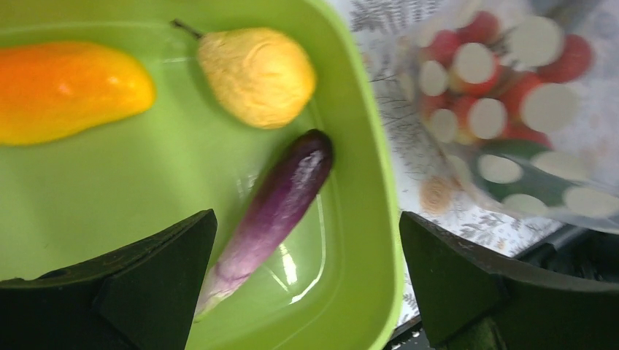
which direction should the gripper slide sideways so it gets farther from the orange-yellow fruit near (76, 85)?
right
Someone wants to drag the purple eggplant to the orange-yellow fruit near (76, 85). Do they drag it right or left in the picture?
left
Relative to the lime-green tray near (97, 187), is the purple eggplant on the left or the right in the image?
right
What's the horizontal direction, as seen in this image, that the yellow fruit near (254, 62) should be moved to line up with the gripper?
right
In the displayed image, does the yellow fruit near (254, 62) lie down or up relative to the lime-green tray near (97, 187)?
up
